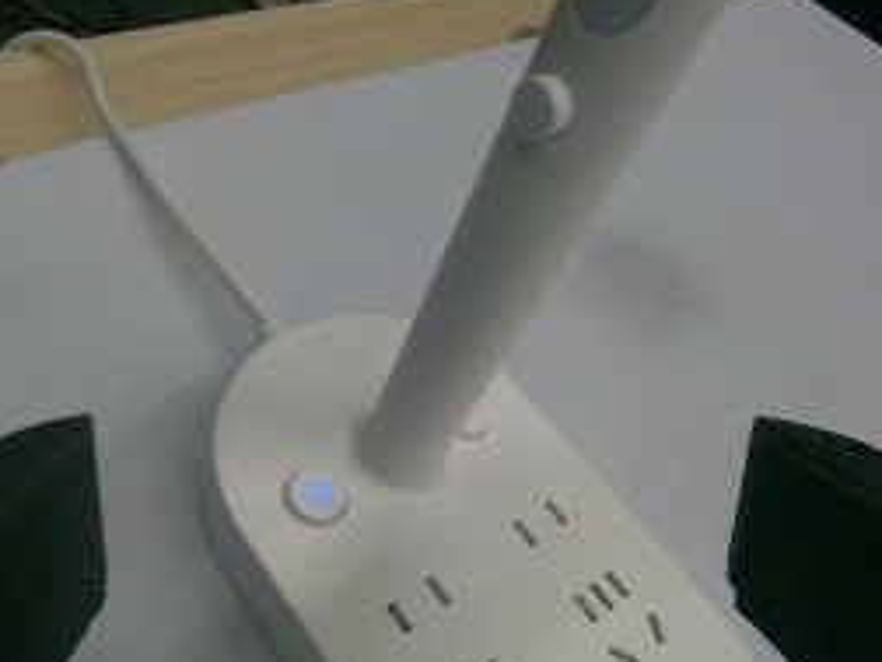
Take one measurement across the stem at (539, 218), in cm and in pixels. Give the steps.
Actual span ≈ 2.0 cm
Endpoints: (478, 180), (576, 241)
Span in the image = √((576 − 478)² + (241 − 180)²) = 115 px
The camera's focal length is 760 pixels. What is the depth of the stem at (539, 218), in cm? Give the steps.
Depth = focal length × actual span ÷ span in the image = 760 × 2.0 ÷ 115 = 13.2 cm
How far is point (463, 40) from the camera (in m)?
0.440
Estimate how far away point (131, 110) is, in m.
0.343
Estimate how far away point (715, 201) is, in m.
0.373
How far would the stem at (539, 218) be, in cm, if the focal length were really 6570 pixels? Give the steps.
Depth = focal length × actual span ÷ span in the image = 6570 × 2.0 ÷ 115 = 114.3 cm
